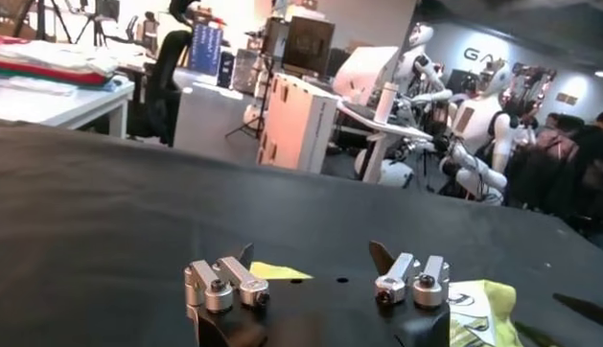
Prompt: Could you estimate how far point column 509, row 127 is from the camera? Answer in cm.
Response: 181.3 cm

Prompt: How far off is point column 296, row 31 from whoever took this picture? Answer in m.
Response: 2.158 m

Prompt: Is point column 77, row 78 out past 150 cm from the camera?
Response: nope

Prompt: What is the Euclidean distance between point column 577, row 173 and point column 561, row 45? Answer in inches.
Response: 201.9 in

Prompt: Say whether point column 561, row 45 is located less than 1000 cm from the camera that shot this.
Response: yep

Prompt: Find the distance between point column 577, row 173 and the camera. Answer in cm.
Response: 247.0 cm

